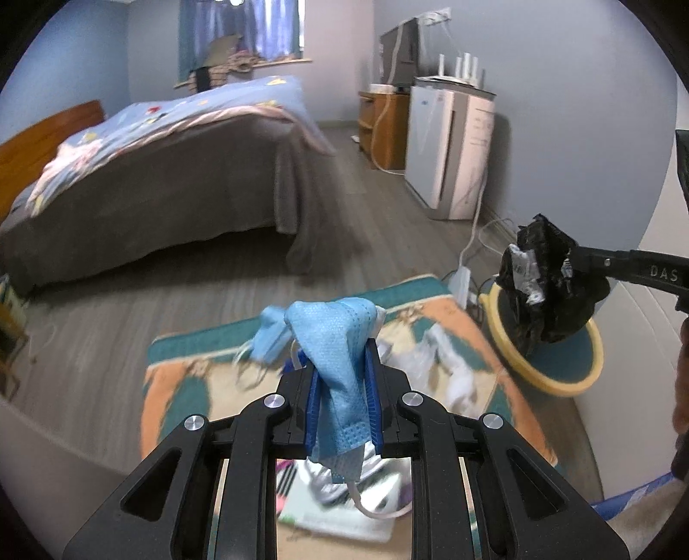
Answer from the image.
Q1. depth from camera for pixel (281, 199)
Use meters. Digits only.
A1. 0.670

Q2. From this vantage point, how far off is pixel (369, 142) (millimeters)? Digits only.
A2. 1510

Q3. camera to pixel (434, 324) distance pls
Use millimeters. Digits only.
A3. 381

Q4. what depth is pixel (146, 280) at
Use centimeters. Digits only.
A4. 79.8

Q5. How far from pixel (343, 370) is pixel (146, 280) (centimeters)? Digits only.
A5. 102.7

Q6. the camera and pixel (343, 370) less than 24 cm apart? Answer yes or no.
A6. Yes

